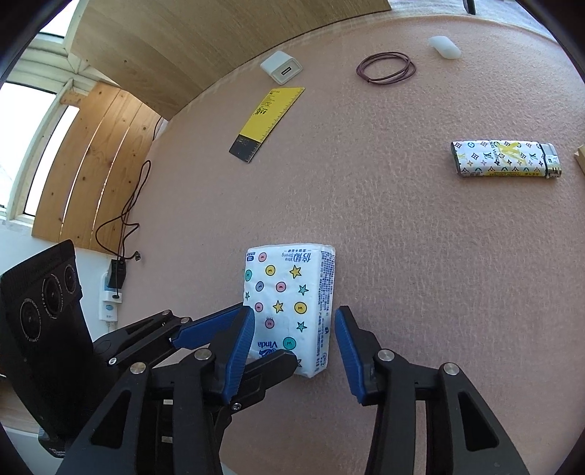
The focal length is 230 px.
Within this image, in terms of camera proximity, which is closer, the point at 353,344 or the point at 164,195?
the point at 353,344

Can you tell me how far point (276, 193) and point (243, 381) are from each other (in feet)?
0.453

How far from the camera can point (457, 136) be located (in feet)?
0.332

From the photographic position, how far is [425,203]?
0.112 m

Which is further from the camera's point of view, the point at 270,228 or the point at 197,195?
the point at 197,195

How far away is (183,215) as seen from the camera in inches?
10.39

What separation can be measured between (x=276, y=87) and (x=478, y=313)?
283 mm

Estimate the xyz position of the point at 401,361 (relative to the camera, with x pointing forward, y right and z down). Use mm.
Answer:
(70, 40, 40)

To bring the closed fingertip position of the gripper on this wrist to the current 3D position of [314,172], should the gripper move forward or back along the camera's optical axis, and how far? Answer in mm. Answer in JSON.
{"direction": "forward", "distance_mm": 30}

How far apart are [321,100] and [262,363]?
20.6 cm

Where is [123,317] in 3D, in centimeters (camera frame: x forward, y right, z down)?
(38.0, -37.5, 14.1)

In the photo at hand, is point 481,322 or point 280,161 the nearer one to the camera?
point 481,322

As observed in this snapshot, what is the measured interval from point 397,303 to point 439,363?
0.043 m

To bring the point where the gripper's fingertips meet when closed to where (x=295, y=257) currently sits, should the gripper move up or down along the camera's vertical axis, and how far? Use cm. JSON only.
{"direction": "up", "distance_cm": 3.5}

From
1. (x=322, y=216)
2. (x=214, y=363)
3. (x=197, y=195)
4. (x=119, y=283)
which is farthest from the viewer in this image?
(x=119, y=283)

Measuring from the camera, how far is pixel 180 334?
126mm

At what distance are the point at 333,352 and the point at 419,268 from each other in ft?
0.235

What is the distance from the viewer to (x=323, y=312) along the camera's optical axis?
0.392ft

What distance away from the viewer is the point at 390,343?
11.1 centimetres

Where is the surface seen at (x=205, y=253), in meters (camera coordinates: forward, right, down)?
(0.219, -0.091, 0.000)

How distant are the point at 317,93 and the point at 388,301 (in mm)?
188

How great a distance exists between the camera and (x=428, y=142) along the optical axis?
0.113 metres

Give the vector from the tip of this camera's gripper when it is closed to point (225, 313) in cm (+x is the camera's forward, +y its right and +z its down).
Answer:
(1.0, -4.6, 0.3)

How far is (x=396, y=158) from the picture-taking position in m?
0.125

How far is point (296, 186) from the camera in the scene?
0.546 feet

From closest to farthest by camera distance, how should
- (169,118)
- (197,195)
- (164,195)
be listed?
(197,195) → (164,195) → (169,118)

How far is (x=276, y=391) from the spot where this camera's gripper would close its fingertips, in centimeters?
7.0
